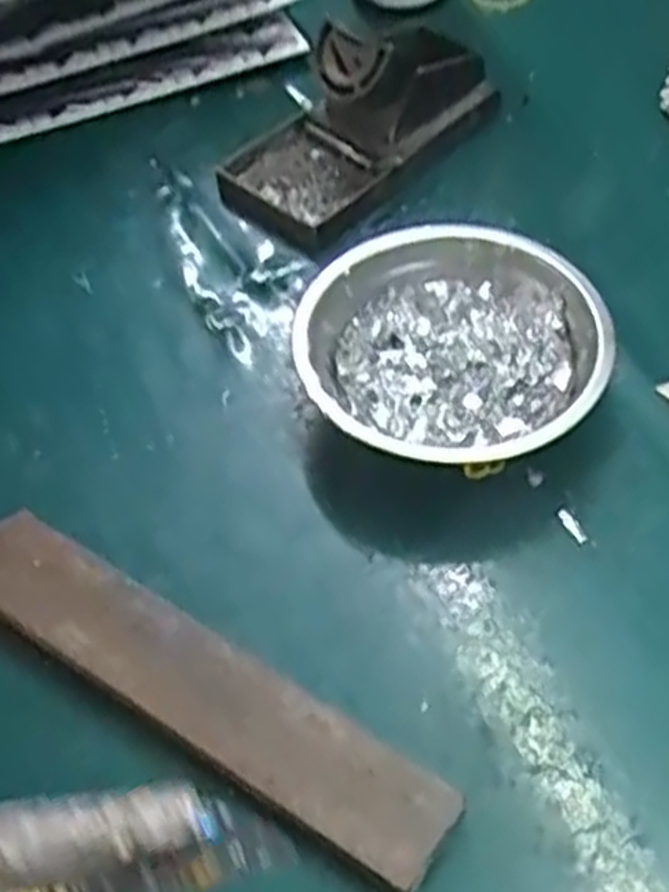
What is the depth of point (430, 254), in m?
0.406
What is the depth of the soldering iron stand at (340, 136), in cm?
50.9
